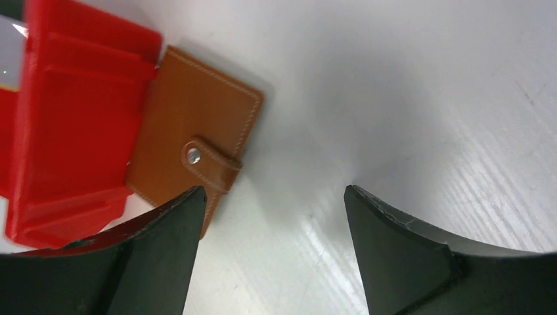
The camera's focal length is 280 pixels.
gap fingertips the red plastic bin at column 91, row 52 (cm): 12
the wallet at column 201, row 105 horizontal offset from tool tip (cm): left by 4
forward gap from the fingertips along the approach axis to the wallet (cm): 5
